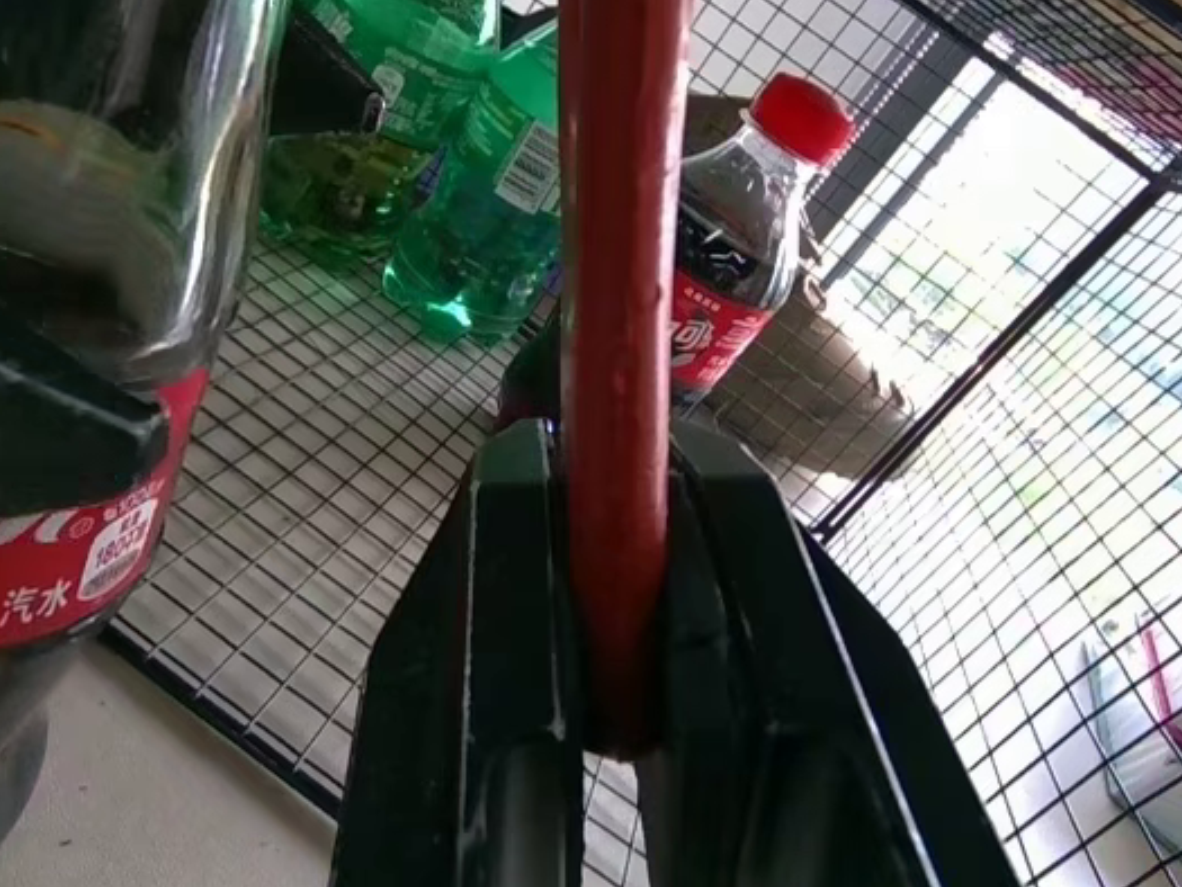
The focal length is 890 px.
Estimate the physical length of the cap at (793, 111) from the picture. Give it in centimetres.
2.8

Ignore everything else; how wide is the cap at (793, 111)? Give it in centimetres.
1.9

